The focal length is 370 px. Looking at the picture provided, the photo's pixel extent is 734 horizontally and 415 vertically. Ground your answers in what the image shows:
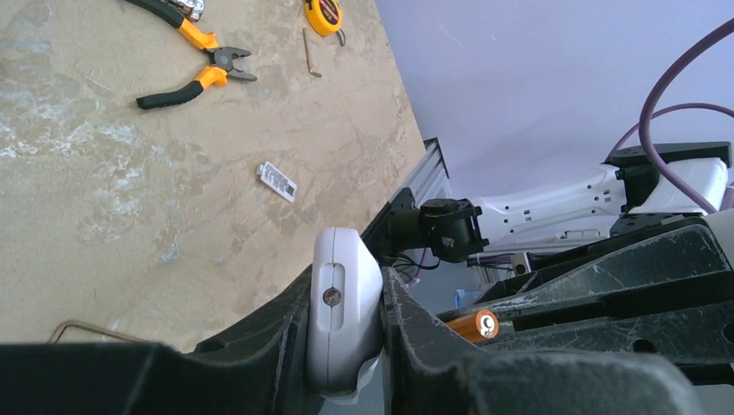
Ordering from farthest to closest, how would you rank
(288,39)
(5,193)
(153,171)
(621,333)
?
1. (288,39)
2. (153,171)
3. (5,193)
4. (621,333)

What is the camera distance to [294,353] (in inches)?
3.31

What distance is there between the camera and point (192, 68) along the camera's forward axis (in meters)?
0.34

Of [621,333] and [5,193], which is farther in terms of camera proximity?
[5,193]

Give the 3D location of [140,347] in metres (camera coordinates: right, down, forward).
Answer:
(-0.022, 0.013, 0.034)

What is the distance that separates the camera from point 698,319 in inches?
5.89

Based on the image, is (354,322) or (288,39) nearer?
(354,322)

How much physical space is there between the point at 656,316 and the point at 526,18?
24.33 inches

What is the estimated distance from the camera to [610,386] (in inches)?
1.24

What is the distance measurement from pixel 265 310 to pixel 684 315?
16.6 centimetres

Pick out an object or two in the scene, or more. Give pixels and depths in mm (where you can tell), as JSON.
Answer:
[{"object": "white remote control", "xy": [344, 303], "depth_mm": 102}, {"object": "bent wire", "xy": [86, 328]}]

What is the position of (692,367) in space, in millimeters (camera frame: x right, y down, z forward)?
(134, 66, 154)

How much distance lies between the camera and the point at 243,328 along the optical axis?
8.3 cm

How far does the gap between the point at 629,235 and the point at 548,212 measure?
0.33m

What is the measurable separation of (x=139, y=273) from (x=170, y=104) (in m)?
0.14

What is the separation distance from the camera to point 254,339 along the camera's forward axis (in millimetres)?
76

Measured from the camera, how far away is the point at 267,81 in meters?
0.42

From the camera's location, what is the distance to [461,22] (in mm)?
671
